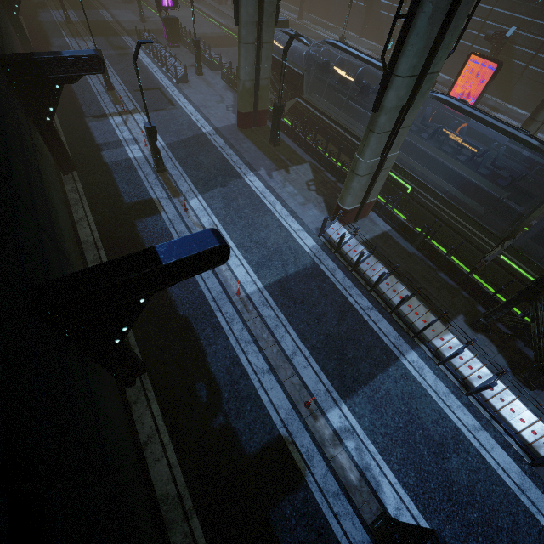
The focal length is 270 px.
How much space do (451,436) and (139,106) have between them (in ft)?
82.4

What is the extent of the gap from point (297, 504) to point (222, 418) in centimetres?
295

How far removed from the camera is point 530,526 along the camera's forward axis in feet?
24.4

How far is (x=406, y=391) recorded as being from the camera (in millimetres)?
9273

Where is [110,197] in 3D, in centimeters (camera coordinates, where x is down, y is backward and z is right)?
(-368, -1347, -802)

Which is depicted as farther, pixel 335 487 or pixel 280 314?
pixel 280 314

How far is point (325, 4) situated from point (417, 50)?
4722 cm

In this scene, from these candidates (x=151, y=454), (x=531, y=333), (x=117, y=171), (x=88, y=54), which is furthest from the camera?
(x=117, y=171)

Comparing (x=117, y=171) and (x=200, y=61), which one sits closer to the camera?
(x=117, y=171)

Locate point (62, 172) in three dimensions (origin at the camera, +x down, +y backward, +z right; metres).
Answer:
(-5.09, -13.97, -10.76)

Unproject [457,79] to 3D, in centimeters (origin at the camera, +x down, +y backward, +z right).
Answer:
(-1438, -2031, 1387)

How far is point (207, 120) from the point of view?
63.0 ft

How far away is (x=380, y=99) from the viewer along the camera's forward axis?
9.27 metres

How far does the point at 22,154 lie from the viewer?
843 centimetres

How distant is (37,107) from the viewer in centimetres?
1170

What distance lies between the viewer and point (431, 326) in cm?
1029

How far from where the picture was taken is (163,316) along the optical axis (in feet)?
32.8

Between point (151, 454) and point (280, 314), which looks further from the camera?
point (280, 314)

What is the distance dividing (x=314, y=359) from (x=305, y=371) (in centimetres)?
52

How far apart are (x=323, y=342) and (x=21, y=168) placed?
1061 centimetres

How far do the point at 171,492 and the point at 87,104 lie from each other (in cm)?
2314

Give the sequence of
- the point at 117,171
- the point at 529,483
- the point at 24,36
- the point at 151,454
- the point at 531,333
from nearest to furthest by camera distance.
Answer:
the point at 151,454
the point at 529,483
the point at 531,333
the point at 117,171
the point at 24,36

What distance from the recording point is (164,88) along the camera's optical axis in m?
21.5
